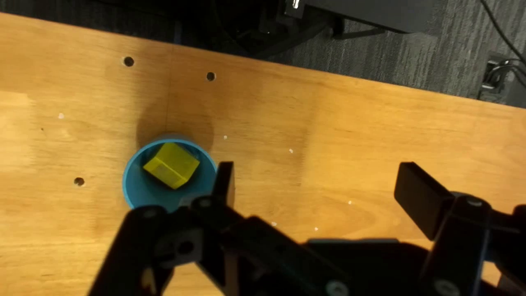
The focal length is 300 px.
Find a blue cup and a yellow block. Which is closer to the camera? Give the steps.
Blue cup: at (132, 191), depth ≈ 26.5 cm
Yellow block: at (173, 164), depth ≈ 30.0 cm
Compare the depths: 26.5 < 30.0
Closer to the camera: blue cup
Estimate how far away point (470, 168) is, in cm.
45.7
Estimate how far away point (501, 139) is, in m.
0.461
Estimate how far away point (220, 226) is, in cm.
9.6
